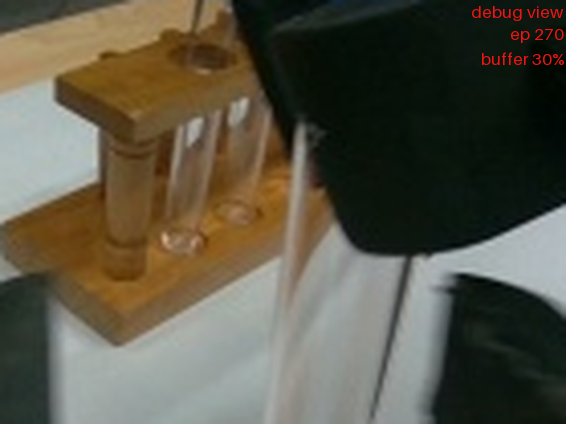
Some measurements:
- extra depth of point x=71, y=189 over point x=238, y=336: 0.06 meters.
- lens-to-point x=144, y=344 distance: 0.30 meters.
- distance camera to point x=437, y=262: 0.36 meters.
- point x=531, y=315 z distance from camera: 0.10 meters.
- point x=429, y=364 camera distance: 0.31 meters.
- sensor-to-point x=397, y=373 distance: 0.30 meters.
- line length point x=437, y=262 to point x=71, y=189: 0.15 meters.
